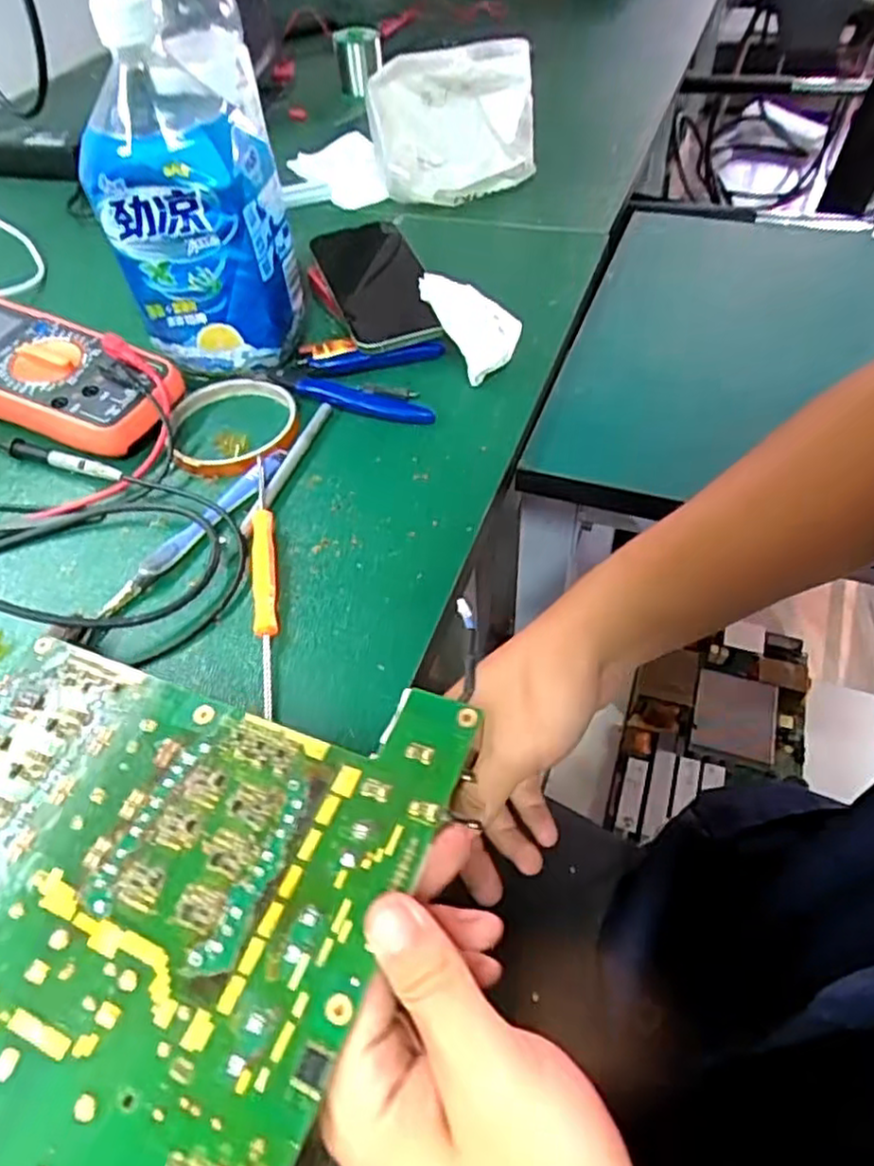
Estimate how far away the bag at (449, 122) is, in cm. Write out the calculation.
Opposite edges: (367, 117), (533, 117)
Physical size: about 13.9 cm
Apparent size = 533 - 367 = 166 px
Focal length: about 710 px
Distance from the camera = focal length * physical size / apparent size = 710 * 13.9 / 166 = 59.5 cm
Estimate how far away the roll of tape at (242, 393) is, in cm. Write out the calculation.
Opposite edges: (170, 424), (297, 424)
Physical size: about 8.0 cm
Apparent size = 297 - 170 = 127 px
Distance from the camera = focal length * physical size / apparent size = 710 * 8.0 / 127 = 44.7 cm
